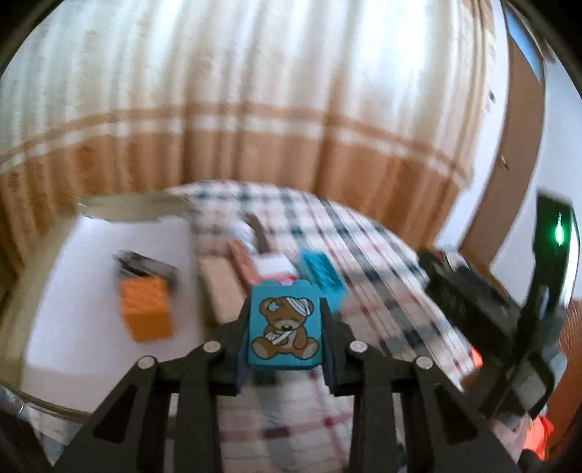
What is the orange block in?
The white bin
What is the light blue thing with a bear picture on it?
A toy block
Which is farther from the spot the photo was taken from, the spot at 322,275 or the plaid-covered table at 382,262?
the plaid-covered table
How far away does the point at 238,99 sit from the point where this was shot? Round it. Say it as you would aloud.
thirty-eight centimetres
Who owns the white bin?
Can't tell from the photo
